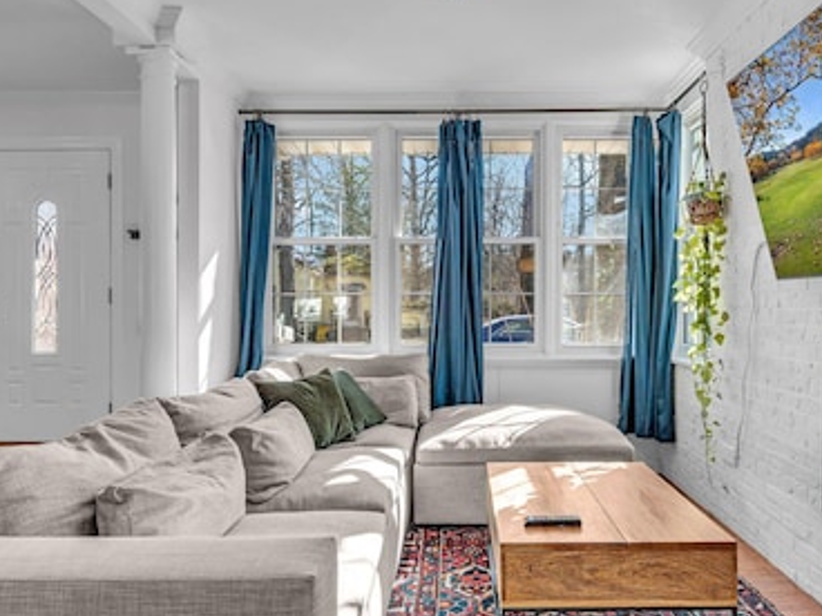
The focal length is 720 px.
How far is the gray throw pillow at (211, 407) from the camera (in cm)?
286.4
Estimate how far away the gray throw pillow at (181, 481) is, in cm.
183.6
